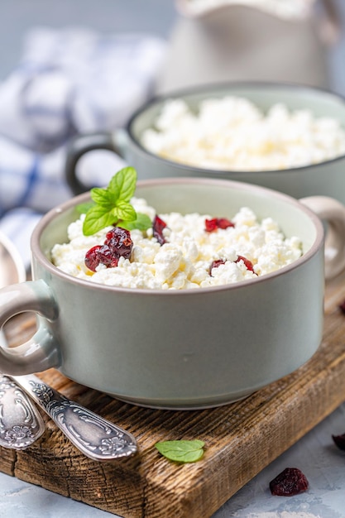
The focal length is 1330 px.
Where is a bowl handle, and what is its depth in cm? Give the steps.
Pixel: (86, 147)
Edge pixels: (65, 178), (121, 128)
Size in pixels = sqrt((121 - 65)^2 + (178 - 128)^2) = 75 px
Physical size ≈ 3.6 cm
Distance from the camera = focal length * physical size / size in pixels = 1330 * 3.6 / 75 = 63.8 cm
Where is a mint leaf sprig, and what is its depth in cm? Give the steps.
Pixel: (114, 205)
Edge pixels: (83, 234), (136, 184)
Size in pixels = sqrt((136 - 83)^2 + (234 - 184)^2) = 73 px
Physical size ≈ 2.9 cm
Distance from the camera = focal length * physical size / size in pixels = 1330 * 2.9 / 73 = 52.8 cm
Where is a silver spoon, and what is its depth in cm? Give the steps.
Pixel: (79, 422)
Edge pixels: (11, 376), (128, 455)
Size in pixels = sqrt((128 - 11)^2 + (455 - 376)^2) = 141 px
Physical size ≈ 5.2 cm
Distance from the camera = focal length * physical size / size in pixels = 1330 * 5.2 / 141 = 49.0 cm
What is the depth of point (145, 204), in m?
0.56
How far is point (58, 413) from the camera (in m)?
0.50
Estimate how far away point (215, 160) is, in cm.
62.8
